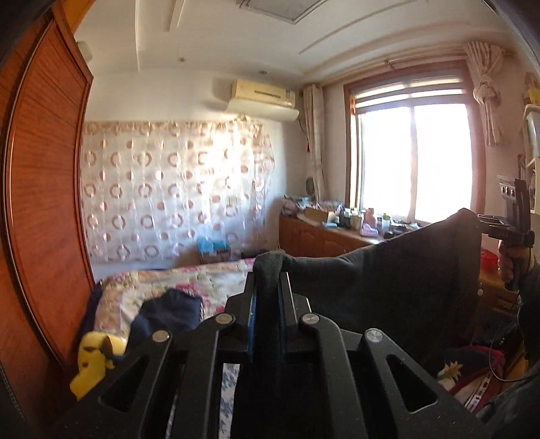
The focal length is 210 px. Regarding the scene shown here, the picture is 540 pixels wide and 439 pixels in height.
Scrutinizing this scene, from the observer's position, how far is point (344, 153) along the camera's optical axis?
209.4cm

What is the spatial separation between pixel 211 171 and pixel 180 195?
414mm

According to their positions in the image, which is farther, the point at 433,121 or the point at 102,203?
the point at 102,203

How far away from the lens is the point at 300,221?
2.25m

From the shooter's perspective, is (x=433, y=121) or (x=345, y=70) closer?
(x=433, y=121)

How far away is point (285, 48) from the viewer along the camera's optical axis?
4.850ft

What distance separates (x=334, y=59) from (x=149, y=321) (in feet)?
8.18

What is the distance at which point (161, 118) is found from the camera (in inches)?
66.66

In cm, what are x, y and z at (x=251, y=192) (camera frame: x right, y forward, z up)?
(-19.4, 232.8, 37.0)

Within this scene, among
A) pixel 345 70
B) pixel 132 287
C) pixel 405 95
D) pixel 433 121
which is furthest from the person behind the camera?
pixel 345 70

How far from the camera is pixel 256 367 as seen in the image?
9.8 cm

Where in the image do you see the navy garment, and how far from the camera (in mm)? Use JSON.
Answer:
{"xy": [168, 314], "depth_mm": 435}

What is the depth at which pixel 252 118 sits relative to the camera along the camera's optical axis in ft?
7.11

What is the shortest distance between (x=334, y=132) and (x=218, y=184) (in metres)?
1.46

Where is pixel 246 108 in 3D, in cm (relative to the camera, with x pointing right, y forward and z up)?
(-24.1, 197.0, 124.4)

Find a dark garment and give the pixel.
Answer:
[398, 283]

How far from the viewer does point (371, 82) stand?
1.60 meters

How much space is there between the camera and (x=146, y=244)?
6.124 ft

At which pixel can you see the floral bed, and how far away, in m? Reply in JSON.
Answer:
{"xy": [162, 283], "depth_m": 1.230}

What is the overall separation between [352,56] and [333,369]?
2317mm
